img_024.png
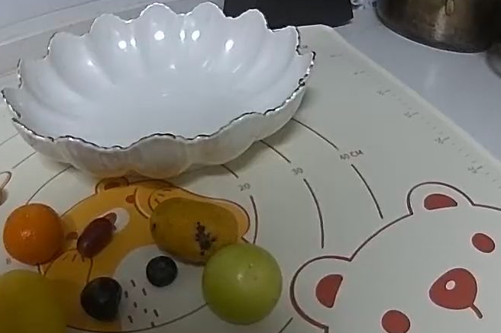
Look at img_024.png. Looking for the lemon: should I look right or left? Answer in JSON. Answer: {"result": "left"}
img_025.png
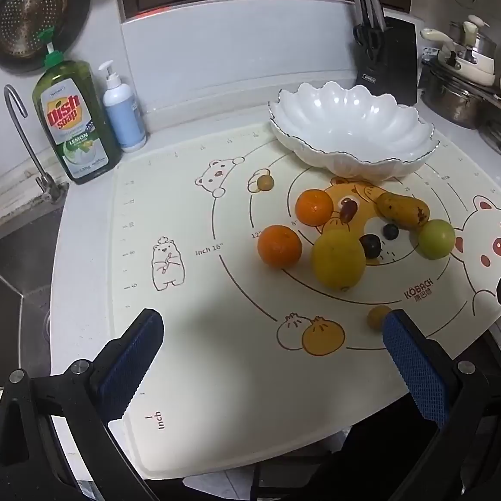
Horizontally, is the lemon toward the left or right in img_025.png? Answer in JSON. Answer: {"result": "right"}
